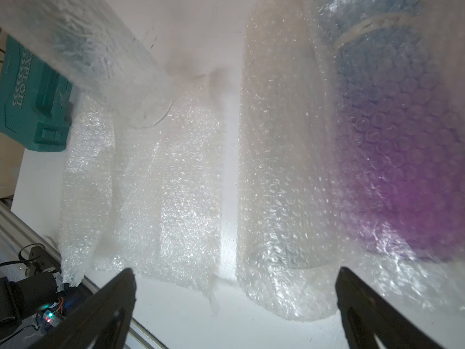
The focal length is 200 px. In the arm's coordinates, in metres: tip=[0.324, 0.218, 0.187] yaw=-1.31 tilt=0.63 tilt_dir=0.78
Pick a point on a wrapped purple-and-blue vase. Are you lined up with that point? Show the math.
Wrapped purple-and-blue vase: at (390, 145)
Spot straight below the gripper: (264, 235)
Error right in the picture ≈ 0.095 m
Error up in the picture ≈ 0.071 m
Picture right, in the arm's axes = (cos(yaw), sin(yaw)) = (cos(-1.31), sin(-1.31)) = (0.258, -0.966)
Picture up, in the arm's axes = (-sin(yaw), cos(yaw)) = (0.966, 0.258)
Move = error right · picture right + error up · picture up = 0.095 · (0.258, -0.966) + 0.071 · (0.966, 0.258) = (0.093, -0.073) m
Target = tip + move = (0.324, 0.218) + (0.093, -0.073) = (0.417, 0.145) m
Length of the move = √(0.093² + (-0.073)²) = 0.118 m
Lined up (within 0.02 m)? 0.118 ≥ 0.02, so no
